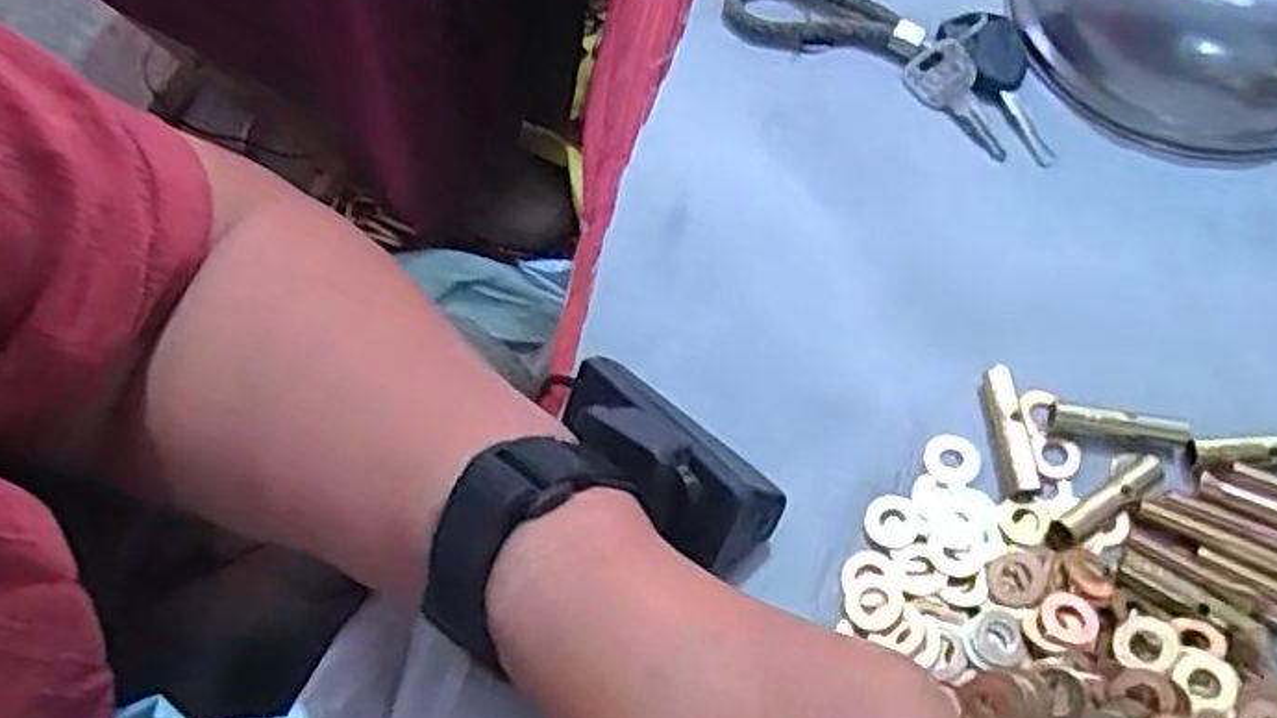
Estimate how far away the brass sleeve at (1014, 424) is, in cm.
32.5
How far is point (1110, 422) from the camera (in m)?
0.324
